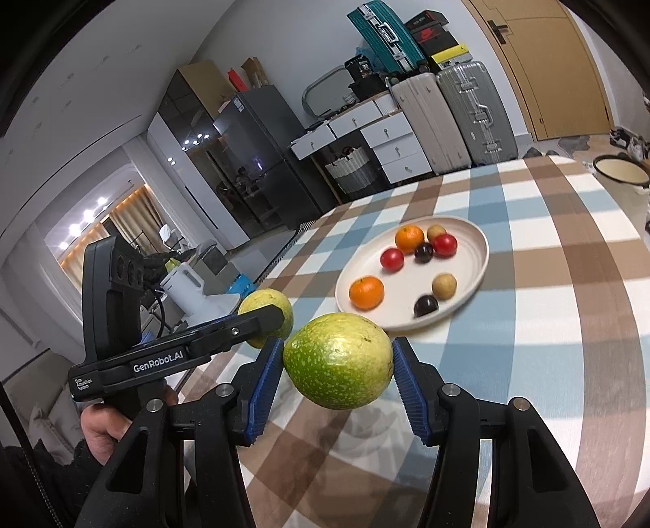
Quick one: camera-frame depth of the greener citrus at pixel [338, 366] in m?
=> 0.10 metres
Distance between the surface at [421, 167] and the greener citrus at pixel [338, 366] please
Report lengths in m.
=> 1.81 metres
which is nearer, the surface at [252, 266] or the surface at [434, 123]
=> The surface at [434, 123]
